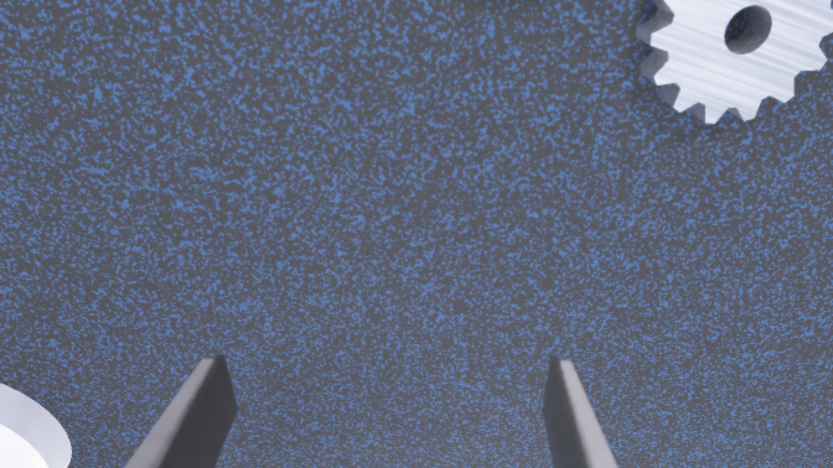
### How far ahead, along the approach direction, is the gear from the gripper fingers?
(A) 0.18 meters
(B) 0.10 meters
(B) 0.10 meters

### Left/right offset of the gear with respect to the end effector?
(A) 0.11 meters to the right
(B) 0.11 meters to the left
(A) 0.11 meters to the right

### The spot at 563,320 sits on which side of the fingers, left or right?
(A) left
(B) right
(B) right

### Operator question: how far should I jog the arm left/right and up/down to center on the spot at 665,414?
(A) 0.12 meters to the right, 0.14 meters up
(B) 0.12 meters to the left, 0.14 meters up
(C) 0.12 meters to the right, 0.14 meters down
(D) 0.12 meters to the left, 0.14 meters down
(C) 0.12 meters to the right, 0.14 meters down

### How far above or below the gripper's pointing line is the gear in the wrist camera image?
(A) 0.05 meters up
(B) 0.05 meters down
(A) 0.05 meters up

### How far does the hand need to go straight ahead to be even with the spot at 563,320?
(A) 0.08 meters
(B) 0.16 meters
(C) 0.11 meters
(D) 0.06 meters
(C) 0.11 meters

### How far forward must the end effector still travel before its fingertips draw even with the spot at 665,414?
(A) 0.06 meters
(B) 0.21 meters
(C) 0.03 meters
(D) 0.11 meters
(D) 0.11 meters

